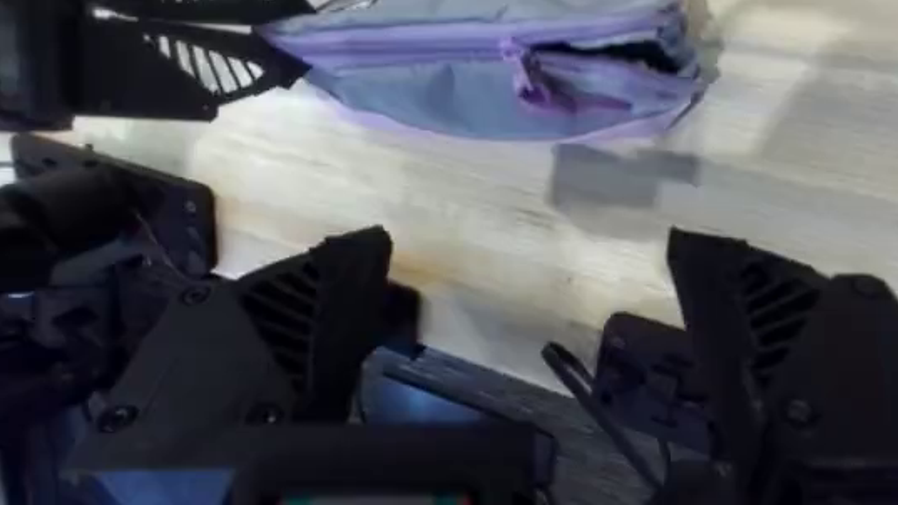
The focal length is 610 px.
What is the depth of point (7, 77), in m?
0.22
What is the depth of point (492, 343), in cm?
39.6
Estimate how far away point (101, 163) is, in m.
0.46
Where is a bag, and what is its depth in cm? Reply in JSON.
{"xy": [534, 51], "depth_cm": 23.2}
